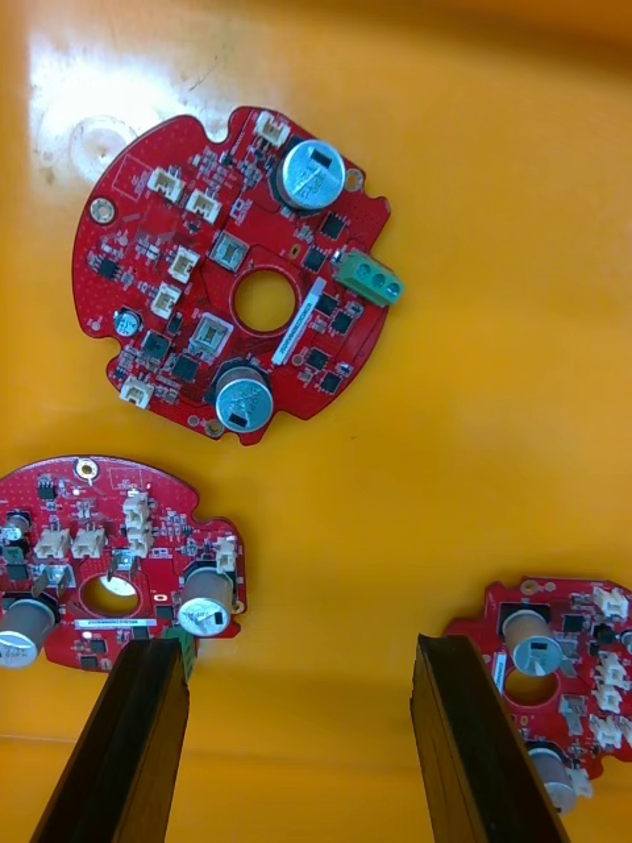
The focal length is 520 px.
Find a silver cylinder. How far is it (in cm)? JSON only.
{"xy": [23, 630], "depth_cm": 16.2}
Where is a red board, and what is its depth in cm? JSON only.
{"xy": [144, 235], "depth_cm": 14.1}
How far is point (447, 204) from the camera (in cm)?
15.5
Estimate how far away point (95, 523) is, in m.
0.162
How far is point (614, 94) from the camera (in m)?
0.150
